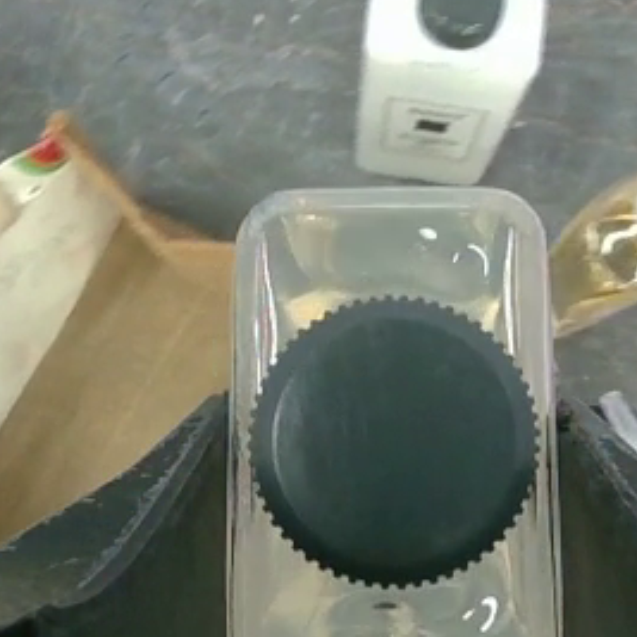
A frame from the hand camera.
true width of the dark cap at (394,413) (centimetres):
4
